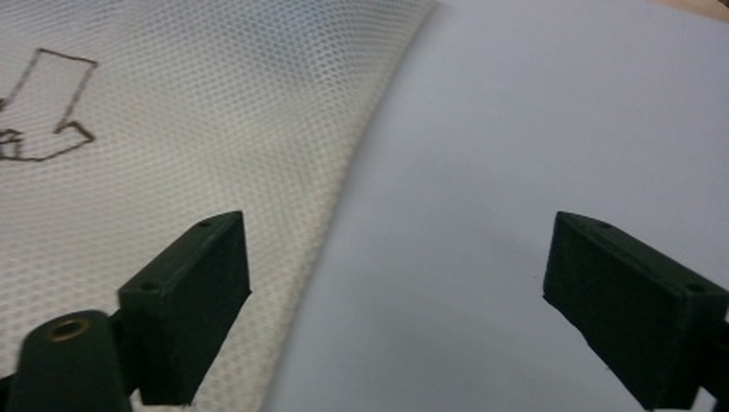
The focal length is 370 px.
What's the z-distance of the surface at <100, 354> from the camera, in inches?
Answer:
Depth: 2.2 inches.
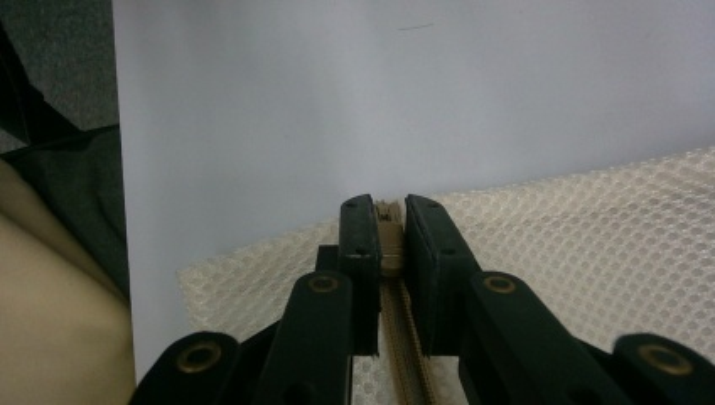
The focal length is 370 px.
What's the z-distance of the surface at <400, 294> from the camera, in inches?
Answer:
Depth: 3.6 inches.
